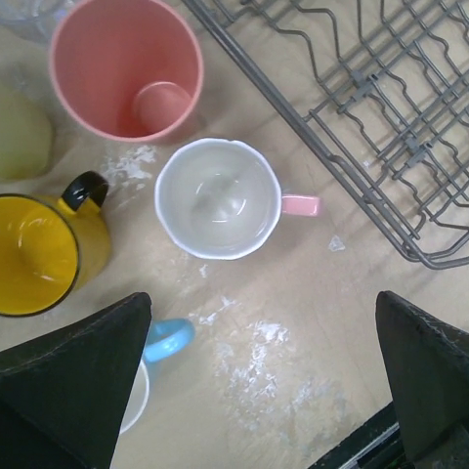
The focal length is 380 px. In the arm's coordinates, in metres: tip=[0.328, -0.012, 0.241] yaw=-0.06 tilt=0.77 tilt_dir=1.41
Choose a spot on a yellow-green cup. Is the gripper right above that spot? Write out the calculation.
Yellow-green cup: at (10, 127)
Where the gripper would land: (248, 247)
Offset right in the picture ≈ -0.161 m
Offset up in the picture ≈ 0.091 m
Picture right, in the arm's axes = (cos(yaw), sin(yaw)) = (cos(-0.06), sin(-0.06)) = (0.998, -0.060)
Picture up, in the arm's axes = (-sin(yaw), cos(yaw)) = (0.060, 0.998)
Move = offset right * picture right + offset up * picture up = -0.161 * (0.998, -0.060) + 0.091 * (0.060, 0.998) = (-0.155, 0.100) m
Goal = tip + move = (0.328, -0.012) + (-0.155, 0.100) = (0.173, 0.088) m
Distance to move = sqrt((-0.155)^2 + 0.100^2) = 0.184 m
Lined up (within 0.02 m)? 0.184 >= 0.02, so no
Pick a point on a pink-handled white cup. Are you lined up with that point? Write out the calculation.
Pink-handled white cup: at (217, 198)
Where the gripper would land: (248, 247)
Offset right in the picture ≈ -0.030 m
Offset up in the picture ≈ 0.047 m
Picture right, in the arm's axes = (cos(yaw), sin(yaw)) = (cos(-0.06), sin(-0.06)) = (0.998, -0.060)
Picture up, in the arm's axes = (-sin(yaw), cos(yaw)) = (0.060, 0.998)
Move = offset right * picture right + offset up * picture up = -0.030 * (0.998, -0.060) + 0.047 * (0.060, 0.998) = (-0.027, 0.049) m
Goal = tip + move = (0.328, -0.012) + (-0.027, 0.049) = (0.301, 0.037) m
Distance to move = sqrt((-0.027)^2 + 0.049^2) = 0.056 m
Lined up (within 0.02 m)? 0.056 >= 0.02, so no
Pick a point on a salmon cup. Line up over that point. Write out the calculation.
Salmon cup: at (127, 68)
Where the gripper would land: (248, 247)
Offset right in the picture ≈ -0.097 m
Offset up in the picture ≈ 0.147 m
Picture right, in the arm's axes = (cos(yaw), sin(yaw)) = (cos(-0.06), sin(-0.06)) = (0.998, -0.060)
Picture up, in the arm's axes = (-sin(yaw), cos(yaw)) = (0.060, 0.998)
Move = offset right * picture right + offset up * picture up = -0.097 * (0.998, -0.060) + 0.147 * (0.060, 0.998) = (-0.088, 0.153) m
Goal = tip + move = (0.328, -0.012) + (-0.088, 0.153) = (0.240, 0.141) m
Distance to move = sqrt((-0.088)^2 + 0.153^2) = 0.177 m
Lined up before the move (within 0.02 m)? 0.177 >= 0.02, so no
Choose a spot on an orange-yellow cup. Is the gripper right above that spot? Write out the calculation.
Orange-yellow cup: at (20, 254)
Where the gripper would land: (248, 247)
Offset right in the picture ≈ -0.202 m
Offset up in the picture ≈ -0.004 m
Picture right, in the arm's axes = (cos(yaw), sin(yaw)) = (cos(-0.06), sin(-0.06)) = (0.998, -0.060)
Picture up, in the arm's axes = (-sin(yaw), cos(yaw)) = (0.060, 0.998)
Move = offset right * picture right + offset up * picture up = -0.202 * (0.998, -0.060) + (-0.004) * (0.060, 0.998) = (-0.202, 0.008) m
Goal = tip + move = (0.328, -0.012) + (-0.202, 0.008) = (0.126, -0.004) m
Distance to move = sqrt((-0.202)^2 + 0.008^2) = 0.202 m
Lined up (within 0.02 m)? 0.202 >= 0.02, so no
